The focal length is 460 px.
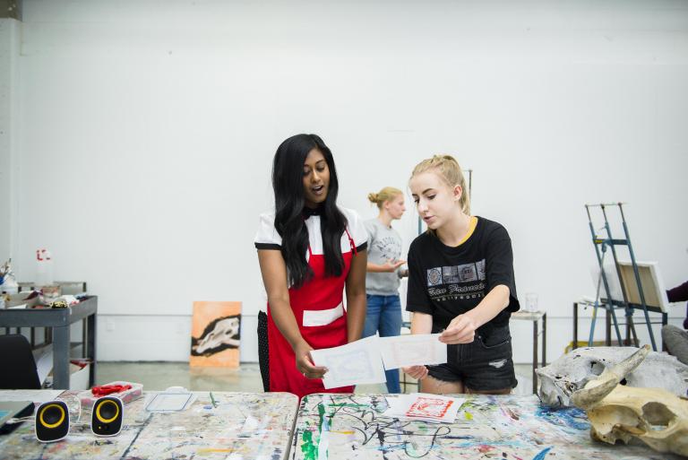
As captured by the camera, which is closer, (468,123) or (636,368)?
(636,368)

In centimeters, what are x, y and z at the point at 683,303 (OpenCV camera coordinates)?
(319, 69, 434)

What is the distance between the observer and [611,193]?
4.40 m

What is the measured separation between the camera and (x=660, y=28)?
4395mm

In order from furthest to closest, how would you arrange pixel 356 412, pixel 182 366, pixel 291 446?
1. pixel 182 366
2. pixel 356 412
3. pixel 291 446

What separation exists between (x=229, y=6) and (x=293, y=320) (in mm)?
3741

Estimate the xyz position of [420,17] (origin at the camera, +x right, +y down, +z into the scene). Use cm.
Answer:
(72, -199, 434)

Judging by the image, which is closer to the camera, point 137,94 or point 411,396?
point 411,396

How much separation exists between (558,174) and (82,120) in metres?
4.49

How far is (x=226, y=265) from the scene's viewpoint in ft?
14.3

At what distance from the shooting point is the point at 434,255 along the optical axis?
158 centimetres

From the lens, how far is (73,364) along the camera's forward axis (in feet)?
11.2

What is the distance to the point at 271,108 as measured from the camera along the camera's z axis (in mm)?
4383

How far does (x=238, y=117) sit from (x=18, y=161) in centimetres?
207

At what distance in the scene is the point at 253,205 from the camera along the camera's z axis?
174 inches

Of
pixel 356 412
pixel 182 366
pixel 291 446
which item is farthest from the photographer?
pixel 182 366

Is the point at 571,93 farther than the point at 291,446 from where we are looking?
Yes

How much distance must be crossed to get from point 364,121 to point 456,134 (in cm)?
88

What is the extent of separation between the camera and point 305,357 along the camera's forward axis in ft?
4.69

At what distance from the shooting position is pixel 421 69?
436 cm

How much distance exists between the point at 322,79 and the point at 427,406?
12.0ft

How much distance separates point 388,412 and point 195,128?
12.3ft

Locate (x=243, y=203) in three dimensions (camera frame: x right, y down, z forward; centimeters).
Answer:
(-96, -26, 441)
